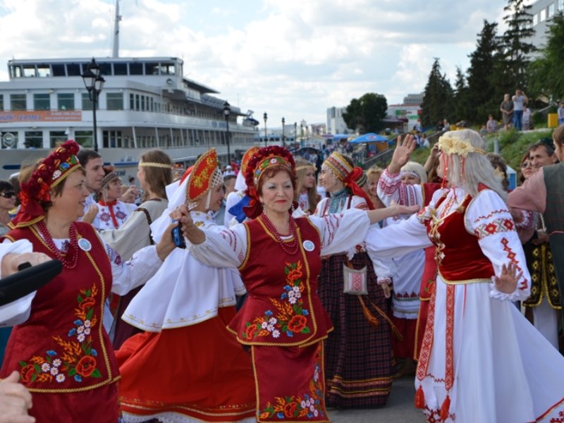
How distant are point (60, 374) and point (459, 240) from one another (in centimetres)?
271

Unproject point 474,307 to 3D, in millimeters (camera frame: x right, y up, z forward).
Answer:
(1312, -652, 4551)

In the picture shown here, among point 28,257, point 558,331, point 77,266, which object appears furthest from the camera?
point 558,331

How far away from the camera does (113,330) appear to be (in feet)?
21.0

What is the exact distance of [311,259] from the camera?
4.37 m

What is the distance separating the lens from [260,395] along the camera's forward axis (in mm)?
4203

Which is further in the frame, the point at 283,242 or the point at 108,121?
the point at 108,121

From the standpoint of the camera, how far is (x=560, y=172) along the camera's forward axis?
5.10 metres

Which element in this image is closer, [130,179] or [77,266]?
[77,266]

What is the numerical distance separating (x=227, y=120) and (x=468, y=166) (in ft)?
78.5

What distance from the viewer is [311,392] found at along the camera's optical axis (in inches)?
169

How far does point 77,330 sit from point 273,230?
1.40m

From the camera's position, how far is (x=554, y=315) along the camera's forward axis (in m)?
6.16

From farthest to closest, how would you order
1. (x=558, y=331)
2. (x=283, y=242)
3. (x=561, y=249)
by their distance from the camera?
(x=558, y=331), (x=561, y=249), (x=283, y=242)

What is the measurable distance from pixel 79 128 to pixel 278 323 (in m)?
34.1

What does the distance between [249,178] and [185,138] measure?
4521 cm

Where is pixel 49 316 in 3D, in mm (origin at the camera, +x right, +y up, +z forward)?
(-1221, -554, 3504)

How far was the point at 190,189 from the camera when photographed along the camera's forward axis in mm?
5148

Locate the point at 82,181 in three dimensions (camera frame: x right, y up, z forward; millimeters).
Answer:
(-1157, 173, 3859)

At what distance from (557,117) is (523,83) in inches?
1093

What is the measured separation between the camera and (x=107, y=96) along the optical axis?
3650 centimetres

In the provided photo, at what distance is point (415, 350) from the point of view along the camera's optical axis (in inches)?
228

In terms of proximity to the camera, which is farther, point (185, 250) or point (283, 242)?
point (185, 250)
